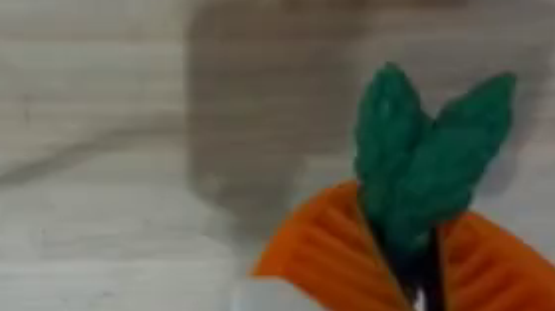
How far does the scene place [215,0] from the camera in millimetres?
208

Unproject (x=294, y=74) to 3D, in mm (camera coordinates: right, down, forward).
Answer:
(5, -24, 222)

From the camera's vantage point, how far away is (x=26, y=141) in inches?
8.79

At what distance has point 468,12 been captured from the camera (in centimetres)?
21.7

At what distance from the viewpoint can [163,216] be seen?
0.795ft

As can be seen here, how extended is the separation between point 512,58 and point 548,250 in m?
0.078

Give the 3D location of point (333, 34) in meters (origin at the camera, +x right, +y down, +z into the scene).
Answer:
(0.016, -0.035, 0.217)

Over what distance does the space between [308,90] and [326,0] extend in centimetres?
2.8

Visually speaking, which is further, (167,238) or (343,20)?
(167,238)

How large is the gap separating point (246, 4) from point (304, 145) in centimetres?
5.0

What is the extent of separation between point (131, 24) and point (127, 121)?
0.103 ft

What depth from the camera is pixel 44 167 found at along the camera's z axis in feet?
0.751

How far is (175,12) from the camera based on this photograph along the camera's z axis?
208mm

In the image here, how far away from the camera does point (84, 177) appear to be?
232 millimetres

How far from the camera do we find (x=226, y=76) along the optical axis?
8.66 inches

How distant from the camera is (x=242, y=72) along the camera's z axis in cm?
22.0

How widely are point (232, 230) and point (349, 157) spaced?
0.155 ft

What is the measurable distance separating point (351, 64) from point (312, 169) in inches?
1.48

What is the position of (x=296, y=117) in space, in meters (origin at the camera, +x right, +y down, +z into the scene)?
(0.006, -0.012, 0.229)
